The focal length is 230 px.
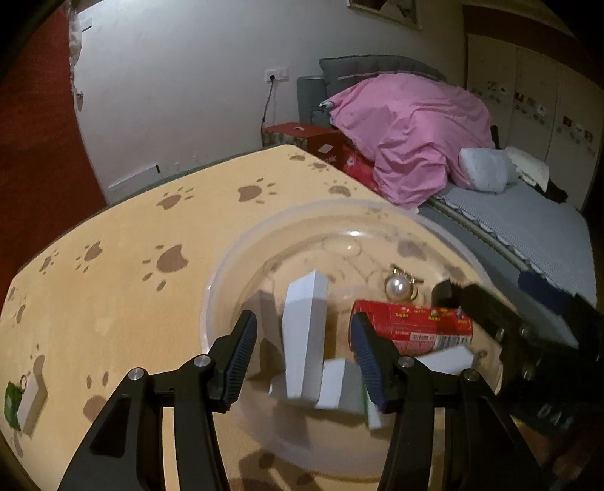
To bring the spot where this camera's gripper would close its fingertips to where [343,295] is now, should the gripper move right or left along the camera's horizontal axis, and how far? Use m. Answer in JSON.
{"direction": "right", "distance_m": 0.034}

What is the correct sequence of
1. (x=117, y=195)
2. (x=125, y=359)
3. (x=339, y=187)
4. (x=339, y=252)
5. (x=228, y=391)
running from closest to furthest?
(x=228, y=391), (x=125, y=359), (x=339, y=252), (x=339, y=187), (x=117, y=195)

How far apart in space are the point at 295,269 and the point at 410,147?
1013 millimetres

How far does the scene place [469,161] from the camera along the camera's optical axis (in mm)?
873

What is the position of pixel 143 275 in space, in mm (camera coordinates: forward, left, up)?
(208, 170, -20)

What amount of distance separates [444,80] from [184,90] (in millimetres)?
2517

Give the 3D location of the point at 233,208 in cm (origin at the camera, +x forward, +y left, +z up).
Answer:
(28.5, 8.9, 6.2)

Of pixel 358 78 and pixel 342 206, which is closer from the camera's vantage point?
pixel 342 206

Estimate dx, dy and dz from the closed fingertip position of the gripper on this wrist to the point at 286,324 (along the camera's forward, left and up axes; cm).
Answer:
(1.7, 1.0, -0.9)

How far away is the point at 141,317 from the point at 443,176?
3.781ft

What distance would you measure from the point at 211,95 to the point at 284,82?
53.3 centimetres

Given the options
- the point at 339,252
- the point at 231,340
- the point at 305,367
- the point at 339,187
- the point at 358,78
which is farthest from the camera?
the point at 358,78

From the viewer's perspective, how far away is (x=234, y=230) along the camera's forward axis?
253mm

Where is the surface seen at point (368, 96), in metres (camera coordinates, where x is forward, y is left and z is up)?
(1.149, -0.406, 0.987)

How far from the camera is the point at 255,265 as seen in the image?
21.5 centimetres

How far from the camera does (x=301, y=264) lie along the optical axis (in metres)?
0.214

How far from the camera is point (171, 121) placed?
1130 mm

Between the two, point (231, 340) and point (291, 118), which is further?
point (291, 118)

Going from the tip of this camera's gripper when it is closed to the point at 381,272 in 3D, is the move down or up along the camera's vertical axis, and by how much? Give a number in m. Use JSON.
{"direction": "up", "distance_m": 0.021}

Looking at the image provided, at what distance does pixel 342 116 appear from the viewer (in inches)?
48.90

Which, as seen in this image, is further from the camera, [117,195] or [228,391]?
[117,195]

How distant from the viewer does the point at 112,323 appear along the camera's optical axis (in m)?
0.165

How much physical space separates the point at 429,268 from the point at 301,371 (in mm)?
162

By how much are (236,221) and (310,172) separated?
153 millimetres

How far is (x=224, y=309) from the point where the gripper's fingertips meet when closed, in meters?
0.082

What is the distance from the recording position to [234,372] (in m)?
0.074

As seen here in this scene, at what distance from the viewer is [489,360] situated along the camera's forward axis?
0.131 metres
